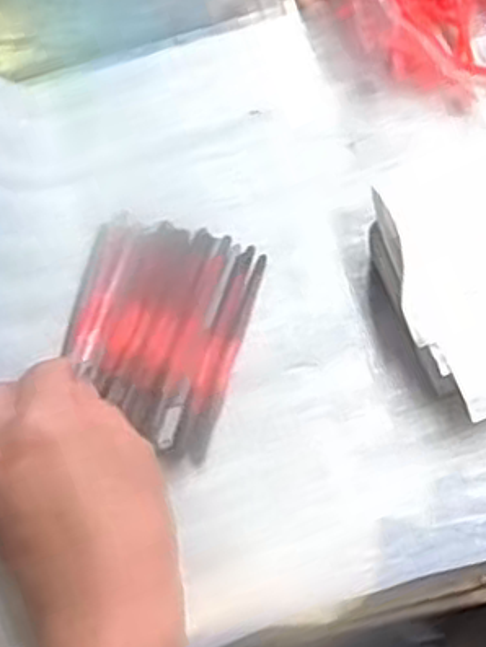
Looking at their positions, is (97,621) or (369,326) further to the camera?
(369,326)

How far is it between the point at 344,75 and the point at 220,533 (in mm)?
244

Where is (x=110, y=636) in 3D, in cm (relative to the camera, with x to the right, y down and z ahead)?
(-4.4, 10.4, 32.8)

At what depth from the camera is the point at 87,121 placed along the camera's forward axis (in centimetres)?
51.2

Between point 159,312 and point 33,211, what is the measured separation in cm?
8.4

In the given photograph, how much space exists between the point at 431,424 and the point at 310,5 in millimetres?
248

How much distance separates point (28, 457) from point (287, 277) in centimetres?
16.8

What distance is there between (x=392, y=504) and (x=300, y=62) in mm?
242

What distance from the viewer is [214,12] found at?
21.18 inches

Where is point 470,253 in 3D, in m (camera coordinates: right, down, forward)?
(0.109, -0.034, 0.455)

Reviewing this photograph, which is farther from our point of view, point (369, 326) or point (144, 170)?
point (144, 170)

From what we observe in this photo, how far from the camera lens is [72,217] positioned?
482 mm

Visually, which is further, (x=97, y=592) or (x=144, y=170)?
(x=144, y=170)

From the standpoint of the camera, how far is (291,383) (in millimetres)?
441

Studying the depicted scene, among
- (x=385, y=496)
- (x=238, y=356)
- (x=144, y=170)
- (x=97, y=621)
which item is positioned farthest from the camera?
(x=144, y=170)

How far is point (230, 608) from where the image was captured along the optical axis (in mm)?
398

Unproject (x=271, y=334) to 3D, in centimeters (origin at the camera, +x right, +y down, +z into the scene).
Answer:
(1.4, 0.5, 45.6)

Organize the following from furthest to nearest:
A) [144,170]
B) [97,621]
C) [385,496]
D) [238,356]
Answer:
[144,170], [238,356], [385,496], [97,621]

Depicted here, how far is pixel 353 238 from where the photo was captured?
1.524 ft

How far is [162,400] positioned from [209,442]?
0.03 metres

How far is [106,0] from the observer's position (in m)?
0.55

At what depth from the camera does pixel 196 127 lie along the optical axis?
508mm

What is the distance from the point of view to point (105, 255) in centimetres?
47.4
